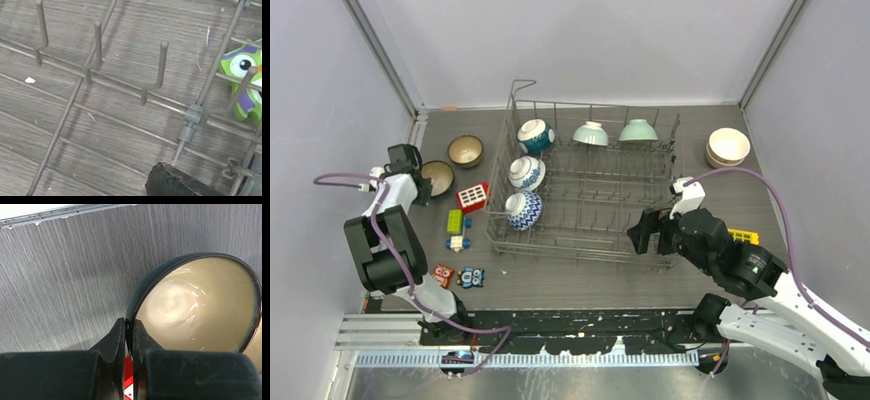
> Between the surface at x=137, y=121 and the surface at x=253, y=110, what's the distance (inches)?
3.4 inches
> Any idea how far the surface at x=225, y=98 is from the surface at x=251, y=78 (inches)?
1.0 inches
> Camera-to-surface at x=225, y=98 range (inches)?
13.8 inches
> distance camera the surface at x=25, y=86
Answer in inches.
14.3 inches
